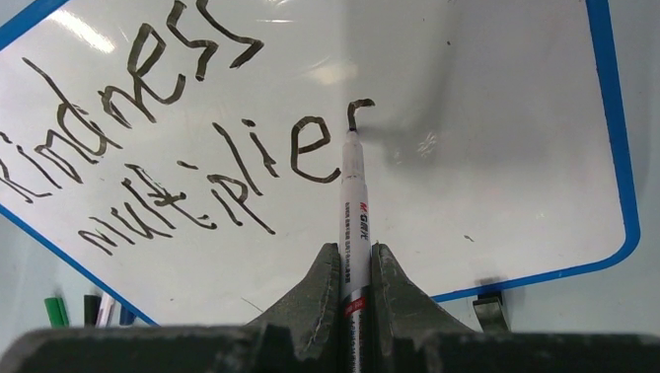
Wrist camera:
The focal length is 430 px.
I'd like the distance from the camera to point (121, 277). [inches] Estimated at 11 in.
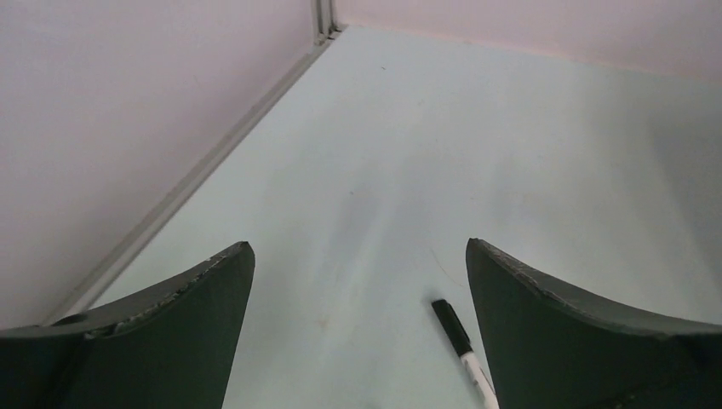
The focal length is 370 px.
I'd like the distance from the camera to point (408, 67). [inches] Estimated at 19 in.
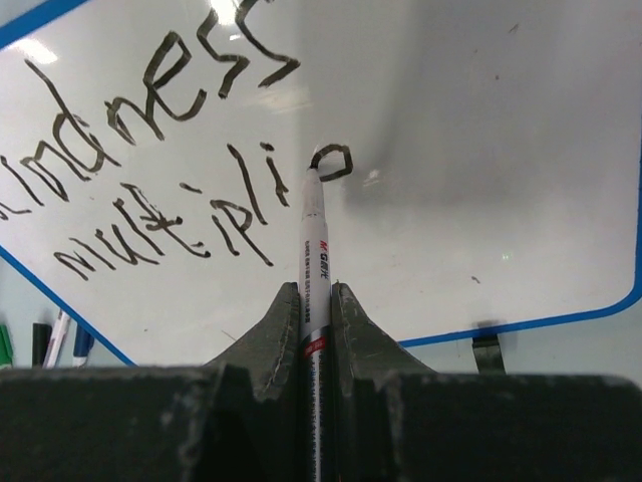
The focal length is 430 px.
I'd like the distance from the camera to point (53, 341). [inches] Estimated at 14 in.
